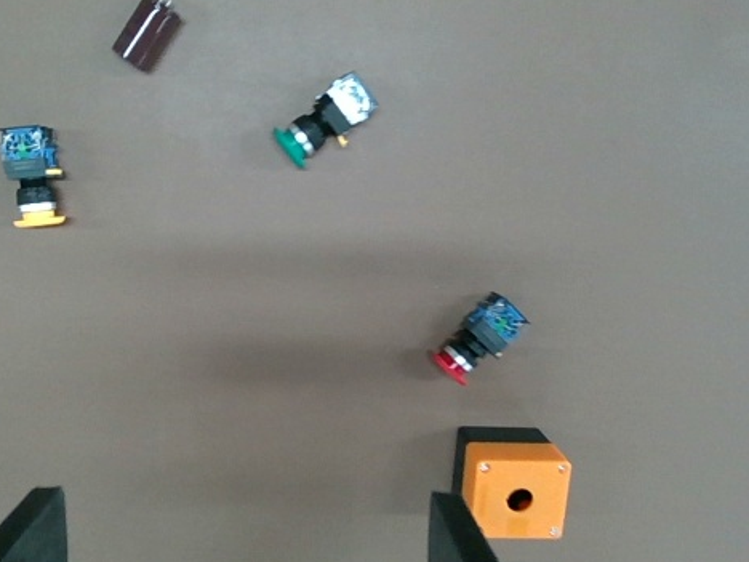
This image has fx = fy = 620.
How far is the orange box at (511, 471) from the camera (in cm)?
52.2
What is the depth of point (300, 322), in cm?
53.8
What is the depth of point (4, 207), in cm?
51.6
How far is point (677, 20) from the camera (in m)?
0.485
